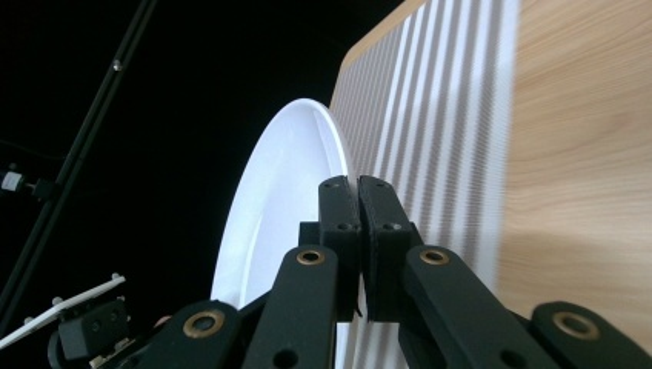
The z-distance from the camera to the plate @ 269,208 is 0.239 m.
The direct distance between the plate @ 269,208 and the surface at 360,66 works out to 0.314 m.
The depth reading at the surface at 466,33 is 0.296 m.
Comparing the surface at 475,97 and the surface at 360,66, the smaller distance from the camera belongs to the surface at 475,97.
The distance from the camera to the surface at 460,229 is 0.231 m.
